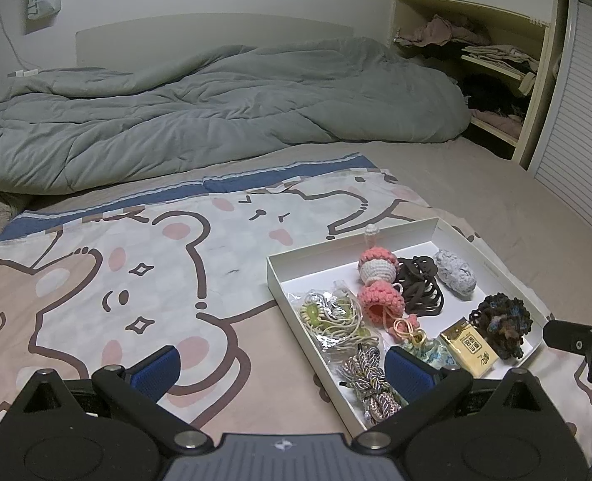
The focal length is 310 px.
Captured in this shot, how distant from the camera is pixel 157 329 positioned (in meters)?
0.33

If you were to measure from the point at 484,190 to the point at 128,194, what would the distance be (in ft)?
2.94

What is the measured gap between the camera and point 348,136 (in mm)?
880

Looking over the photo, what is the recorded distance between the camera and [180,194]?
22.32 inches

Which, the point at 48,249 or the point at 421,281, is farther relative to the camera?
the point at 48,249

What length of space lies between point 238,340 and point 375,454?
300mm

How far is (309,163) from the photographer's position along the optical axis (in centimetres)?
73.2

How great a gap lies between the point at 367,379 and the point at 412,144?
2.868ft

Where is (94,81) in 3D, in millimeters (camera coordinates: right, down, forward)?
(-608, -517, 726)

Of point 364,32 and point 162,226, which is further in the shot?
point 364,32

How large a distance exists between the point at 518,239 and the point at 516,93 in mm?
950

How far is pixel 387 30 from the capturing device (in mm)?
1260

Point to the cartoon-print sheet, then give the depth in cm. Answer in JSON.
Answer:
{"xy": [116, 272], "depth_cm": 39.0}

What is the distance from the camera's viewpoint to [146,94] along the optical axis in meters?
0.78

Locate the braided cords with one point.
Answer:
(367, 380)

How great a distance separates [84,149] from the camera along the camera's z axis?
0.56 meters

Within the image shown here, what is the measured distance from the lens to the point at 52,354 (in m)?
0.27

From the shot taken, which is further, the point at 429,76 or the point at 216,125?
the point at 429,76

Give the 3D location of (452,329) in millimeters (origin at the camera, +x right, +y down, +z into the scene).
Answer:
(189, 101, 330)
